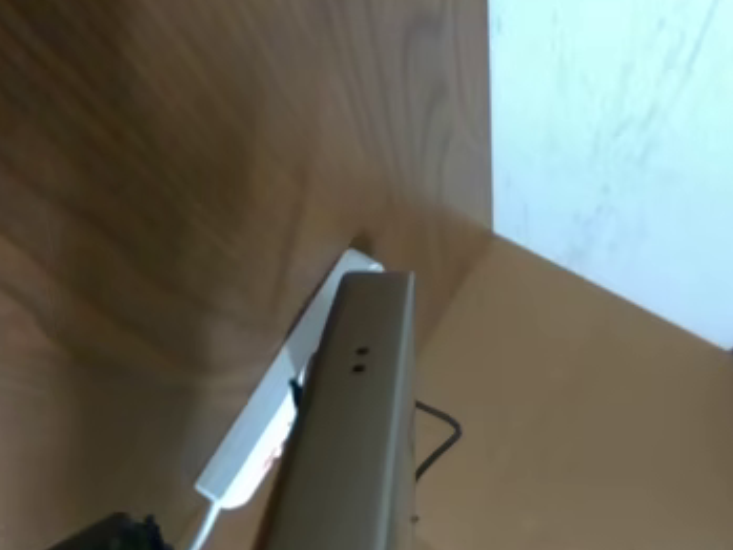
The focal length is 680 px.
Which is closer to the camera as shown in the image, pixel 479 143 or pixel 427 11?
pixel 427 11

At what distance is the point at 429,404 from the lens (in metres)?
0.903

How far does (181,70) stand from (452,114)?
1.102 feet

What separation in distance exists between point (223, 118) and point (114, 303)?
9.5 centimetres

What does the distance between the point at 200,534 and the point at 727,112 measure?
51.0 centimetres

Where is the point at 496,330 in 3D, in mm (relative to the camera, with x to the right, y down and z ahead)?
(180, 76, 919)

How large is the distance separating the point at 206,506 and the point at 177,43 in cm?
37.4

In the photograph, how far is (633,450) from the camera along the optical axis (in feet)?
2.715

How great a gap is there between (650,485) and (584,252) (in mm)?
307

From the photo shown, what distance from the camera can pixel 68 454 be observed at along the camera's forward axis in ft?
1.126

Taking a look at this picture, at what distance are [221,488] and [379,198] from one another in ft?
0.787

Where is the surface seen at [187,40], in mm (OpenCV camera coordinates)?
(-66, -89, 275)

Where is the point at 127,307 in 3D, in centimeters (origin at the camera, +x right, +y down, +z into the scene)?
(-10.7, 1.5, 32.5)

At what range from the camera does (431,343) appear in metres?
0.931

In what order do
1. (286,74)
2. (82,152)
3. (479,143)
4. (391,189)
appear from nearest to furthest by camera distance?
(82,152) → (286,74) → (391,189) → (479,143)

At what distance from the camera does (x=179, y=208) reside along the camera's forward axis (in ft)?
1.057

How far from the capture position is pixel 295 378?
501mm

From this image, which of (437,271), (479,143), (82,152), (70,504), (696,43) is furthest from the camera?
(437,271)

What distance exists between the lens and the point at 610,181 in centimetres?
65.6

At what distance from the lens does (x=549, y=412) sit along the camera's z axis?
0.867 m

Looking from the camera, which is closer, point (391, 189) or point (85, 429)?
point (85, 429)

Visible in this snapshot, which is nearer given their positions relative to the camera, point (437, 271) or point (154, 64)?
point (154, 64)

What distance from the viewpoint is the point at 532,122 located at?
0.648m
